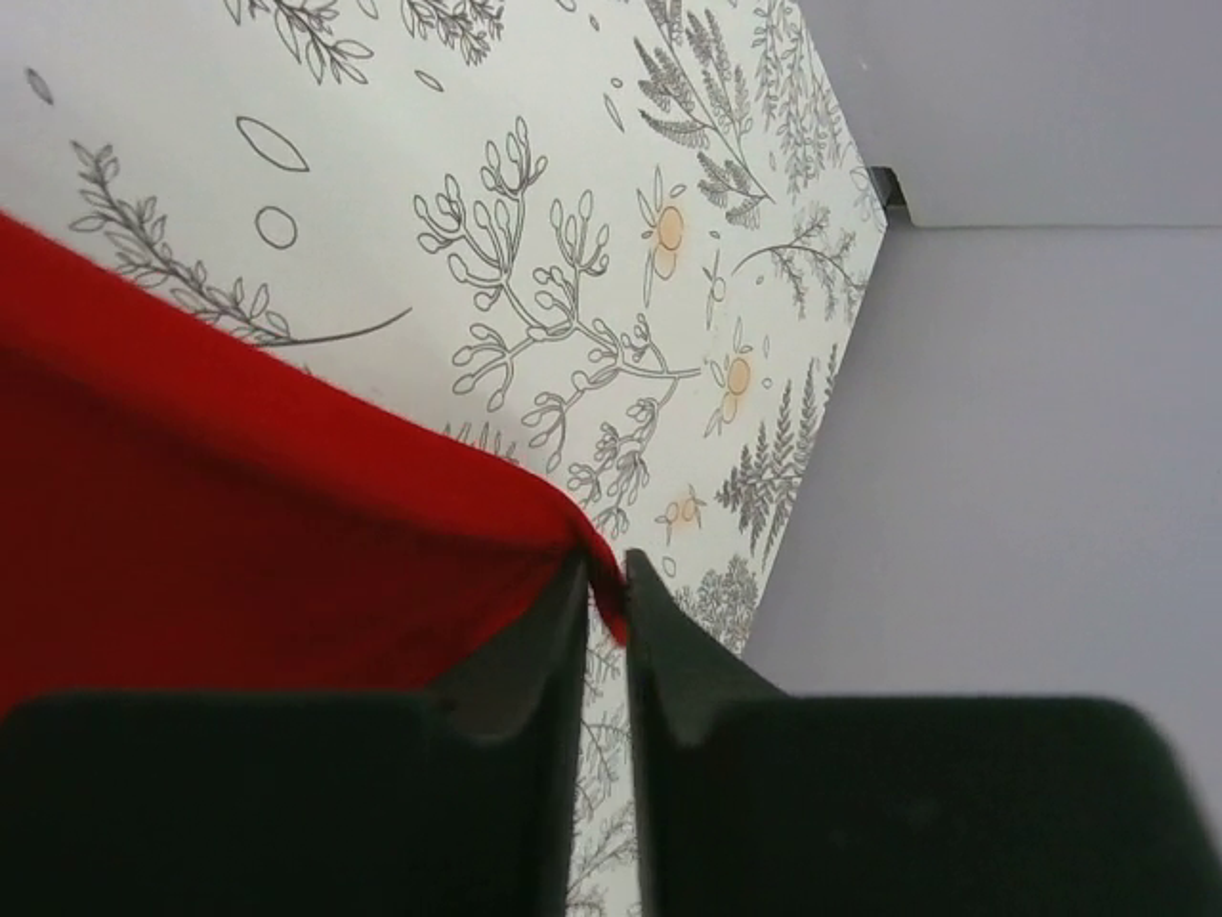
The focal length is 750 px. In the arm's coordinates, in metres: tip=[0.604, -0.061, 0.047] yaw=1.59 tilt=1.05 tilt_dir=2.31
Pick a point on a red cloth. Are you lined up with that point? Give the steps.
Red cloth: at (222, 524)
Going straight down, the gripper lands at: (597, 561)
Offset right in the picture: about -0.063 m
Offset up in the picture: about 0.022 m
Picture right, in the arm's axes = (cos(yaw), sin(yaw)) = (cos(1.59), sin(1.59)) = (-0.019, 1.000)
Picture up, in the arm's axes = (-sin(yaw), cos(yaw)) = (-1.000, -0.019)
Move = offset right * picture right + offset up * picture up = -0.063 * (-0.019, 1.000) + 0.022 * (-1.000, -0.019) = (-0.021, -0.063) m
New position = tip + move = (0.604, -0.061) + (-0.021, -0.063) = (0.583, -0.124) m
Distance to move = sqrt((-0.021)^2 + (-0.063)^2) = 0.066 m
Lined up (within 0.02 m)? 0.066 >= 0.02, so no
